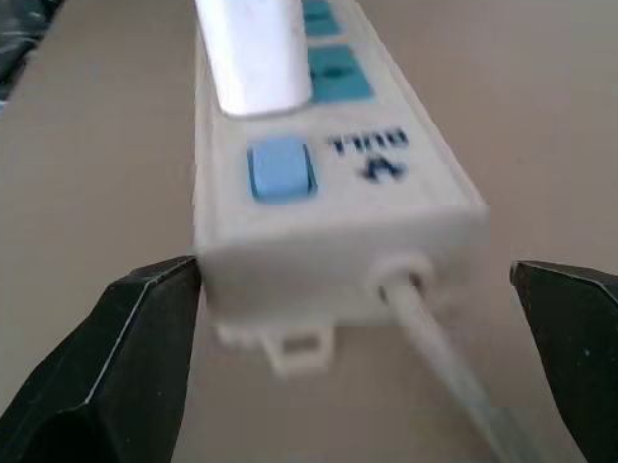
Do you think the blue switch at (276, 170) or the spot at (590, 438) is closer to the camera? Use a full sentence.

Between the blue switch at (276, 170) and the spot at (590, 438), the one that comes first in depth is the spot at (590, 438).

Do you think the spot at (385, 418) or the spot at (353, 67) is closer to the camera? Use a full sentence.

Between the spot at (385, 418) and the spot at (353, 67), the one that comes first in depth is the spot at (385, 418).

Do you think the spot at (523, 266) or the spot at (322, 22) is closer to the camera? Use a full sentence.

Between the spot at (523, 266) and the spot at (322, 22), the one that comes first in depth is the spot at (523, 266).

If I'm looking through this camera, how far away is the spot at (261, 234)? Use a full sentence.

In this image, the depth of the spot at (261, 234) is roughly 3.6 inches.

Find the depth of the spot at (289, 283). Use a full sentence.

The spot at (289, 283) has a depth from the camera of 3.9 inches.

Taking depth into account, what's the distance between the spot at (590, 438) and the blue switch at (276, 170)? Use a full sentence.

The segment joining the spot at (590, 438) and the blue switch at (276, 170) has a length of 2.9 inches.

